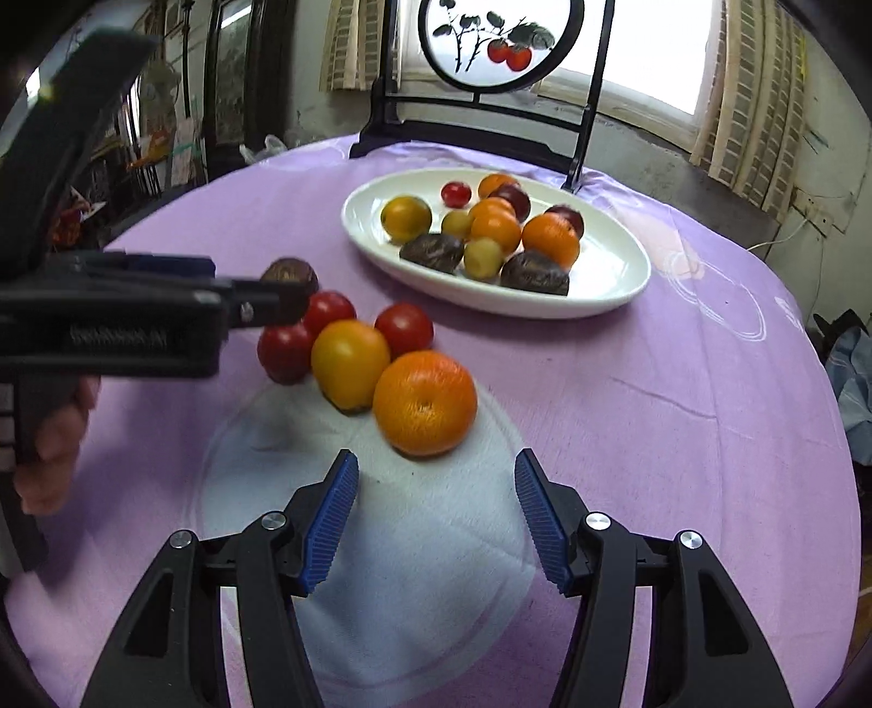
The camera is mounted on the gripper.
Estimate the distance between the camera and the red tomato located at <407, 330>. roughly 0.165 m
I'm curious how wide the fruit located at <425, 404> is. roughly 0.042 m
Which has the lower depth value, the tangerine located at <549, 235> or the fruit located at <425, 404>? the fruit
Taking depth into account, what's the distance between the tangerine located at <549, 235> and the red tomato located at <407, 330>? roughly 0.130 m
